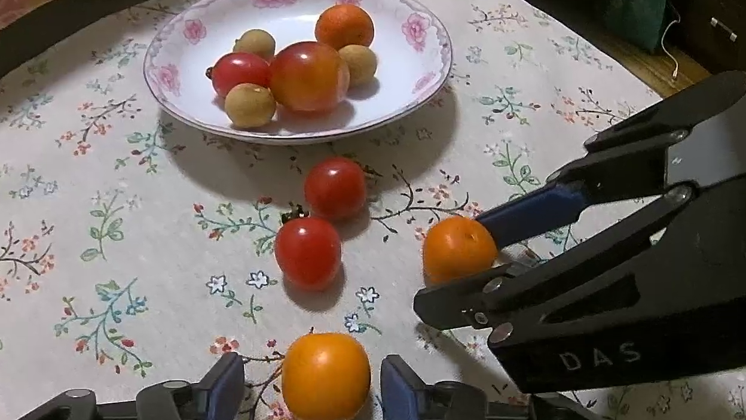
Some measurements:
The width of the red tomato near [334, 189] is 2.7 cm.
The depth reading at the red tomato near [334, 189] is 19.2 cm.
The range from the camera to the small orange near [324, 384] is 14.0 cm.
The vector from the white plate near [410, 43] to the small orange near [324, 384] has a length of 22.1 cm.
